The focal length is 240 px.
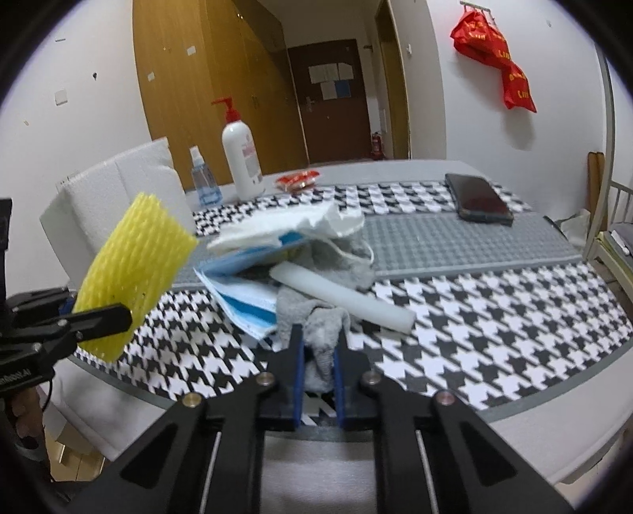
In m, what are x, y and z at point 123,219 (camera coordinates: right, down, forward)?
(-0.120, -0.031, 0.113)

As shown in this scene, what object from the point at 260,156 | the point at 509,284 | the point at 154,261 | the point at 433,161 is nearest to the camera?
the point at 154,261

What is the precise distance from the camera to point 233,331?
17.6 centimetres

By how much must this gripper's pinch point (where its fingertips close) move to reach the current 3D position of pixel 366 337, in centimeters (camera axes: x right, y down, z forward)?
(3.1, 0.9, 2.5)

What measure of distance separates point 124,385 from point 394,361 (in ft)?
0.702

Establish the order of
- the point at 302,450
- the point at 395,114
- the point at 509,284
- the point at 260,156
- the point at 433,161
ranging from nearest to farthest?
the point at 302,450
the point at 509,284
the point at 433,161
the point at 260,156
the point at 395,114

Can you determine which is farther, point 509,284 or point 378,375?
point 509,284

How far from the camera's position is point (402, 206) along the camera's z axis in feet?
0.983

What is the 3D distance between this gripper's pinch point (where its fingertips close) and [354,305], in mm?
41

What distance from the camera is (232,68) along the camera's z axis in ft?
4.050

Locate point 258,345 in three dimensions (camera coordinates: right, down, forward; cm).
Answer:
(-4.1, 5.4, 16.3)

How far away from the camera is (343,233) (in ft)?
0.632

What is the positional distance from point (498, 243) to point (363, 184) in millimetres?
244

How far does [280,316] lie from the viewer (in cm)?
15.4

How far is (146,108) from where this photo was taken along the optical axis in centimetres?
109.6

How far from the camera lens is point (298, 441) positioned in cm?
10.5

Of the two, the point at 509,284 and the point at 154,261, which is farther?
the point at 509,284

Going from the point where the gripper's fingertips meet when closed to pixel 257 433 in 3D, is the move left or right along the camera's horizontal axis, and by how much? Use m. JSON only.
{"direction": "left", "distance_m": 0.018}

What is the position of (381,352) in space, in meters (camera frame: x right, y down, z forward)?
(0.041, 0.053, 0.142)

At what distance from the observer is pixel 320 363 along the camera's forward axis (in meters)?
0.107

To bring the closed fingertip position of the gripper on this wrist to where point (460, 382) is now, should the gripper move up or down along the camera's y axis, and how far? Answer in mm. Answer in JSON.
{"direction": "down", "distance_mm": 30}

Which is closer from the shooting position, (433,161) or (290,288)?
(290,288)

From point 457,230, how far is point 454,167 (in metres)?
0.298

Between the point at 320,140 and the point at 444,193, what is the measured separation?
145.86 inches

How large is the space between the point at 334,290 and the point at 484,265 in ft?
0.471

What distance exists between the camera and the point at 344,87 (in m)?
2.886

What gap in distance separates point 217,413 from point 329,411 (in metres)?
0.074
